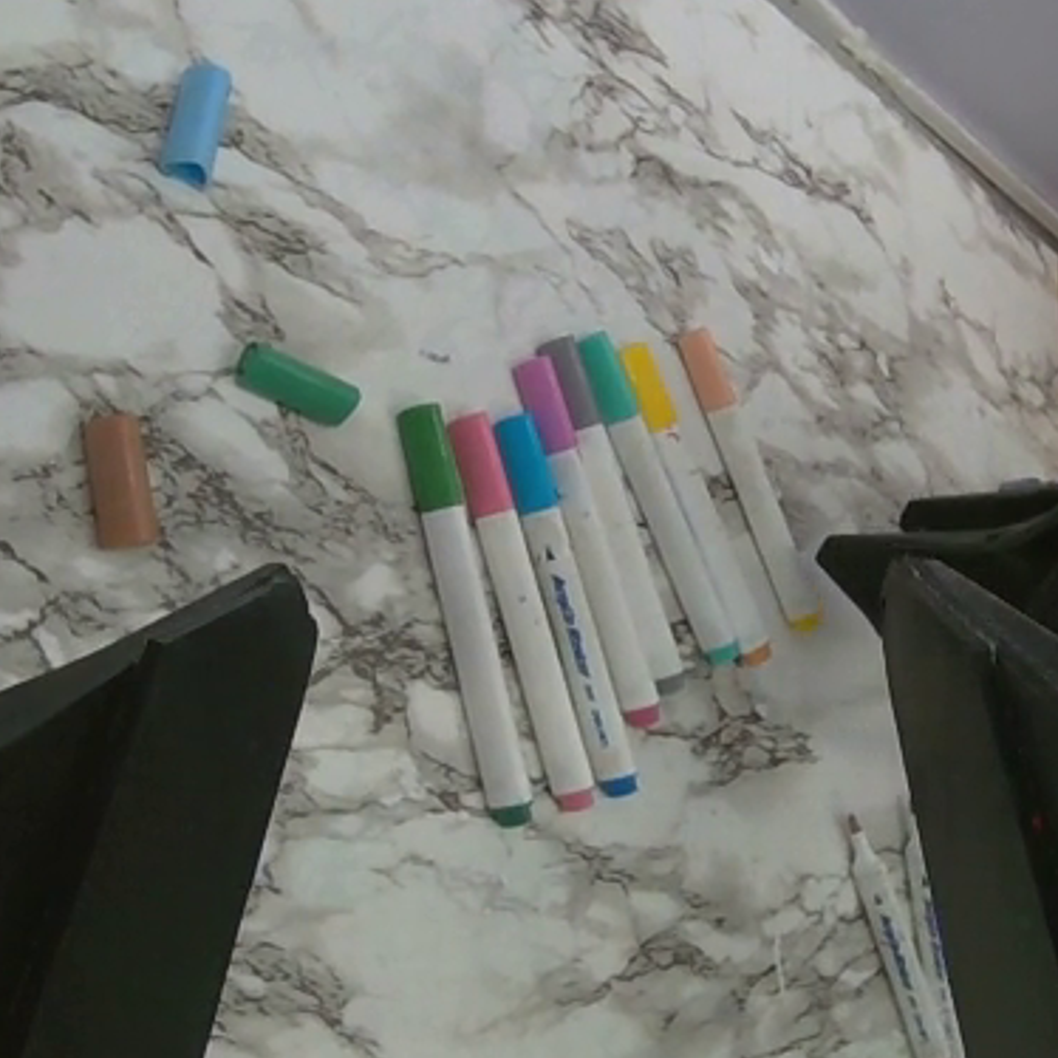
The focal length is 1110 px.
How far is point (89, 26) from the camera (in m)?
0.274
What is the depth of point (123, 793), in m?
0.095
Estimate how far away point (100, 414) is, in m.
0.259
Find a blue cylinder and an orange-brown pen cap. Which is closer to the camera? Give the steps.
Blue cylinder: at (193, 137), depth ≈ 27.8 cm
Orange-brown pen cap: at (697, 346), depth ≈ 40.8 cm
Compare the depths: 27.8 < 40.8
Closer to the camera: blue cylinder
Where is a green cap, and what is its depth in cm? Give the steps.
Location: (420, 425)
Opposite edges: (418, 405), (441, 507)
Span in the image = √((441 - 418)² + (507 - 405)²) = 105 px
Real span ≈ 3.0 cm
Distance = focal length · real span / span in the image = 1110 · 3.0 / 105 = 31.7 cm
